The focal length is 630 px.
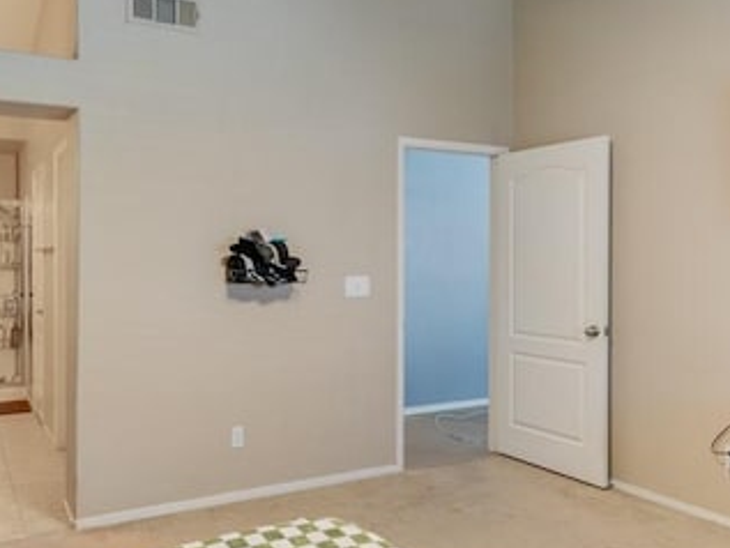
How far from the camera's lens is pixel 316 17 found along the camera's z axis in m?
3.69

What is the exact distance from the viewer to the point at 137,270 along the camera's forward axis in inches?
124

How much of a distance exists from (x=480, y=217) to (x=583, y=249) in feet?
7.17

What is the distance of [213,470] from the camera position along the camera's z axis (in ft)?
11.2

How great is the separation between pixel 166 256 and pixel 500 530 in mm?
2191

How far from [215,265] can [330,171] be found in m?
0.92

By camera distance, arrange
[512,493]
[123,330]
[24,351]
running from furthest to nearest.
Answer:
[24,351] → [512,493] → [123,330]

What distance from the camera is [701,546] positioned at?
3.26m

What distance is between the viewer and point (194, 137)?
3.29 metres

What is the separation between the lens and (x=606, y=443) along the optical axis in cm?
401

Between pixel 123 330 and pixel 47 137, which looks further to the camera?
pixel 47 137

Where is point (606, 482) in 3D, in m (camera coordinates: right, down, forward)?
(1.40, 1.23, 4.00)

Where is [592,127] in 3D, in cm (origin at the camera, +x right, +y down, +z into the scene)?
(137, -91, 407)

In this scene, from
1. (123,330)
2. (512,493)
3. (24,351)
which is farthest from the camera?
(24,351)

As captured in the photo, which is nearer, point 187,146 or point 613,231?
point 187,146

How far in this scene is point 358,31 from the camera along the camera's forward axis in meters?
3.86

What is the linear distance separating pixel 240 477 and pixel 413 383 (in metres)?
2.54

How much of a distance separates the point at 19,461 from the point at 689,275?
4.22m

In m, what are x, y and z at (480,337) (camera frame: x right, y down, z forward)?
(1.04, 0.59, 6.19)

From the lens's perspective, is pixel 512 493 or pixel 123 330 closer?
pixel 123 330

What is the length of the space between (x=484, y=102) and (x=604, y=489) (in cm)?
254

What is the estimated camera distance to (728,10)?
3.47 m

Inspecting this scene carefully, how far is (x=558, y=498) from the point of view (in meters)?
3.80
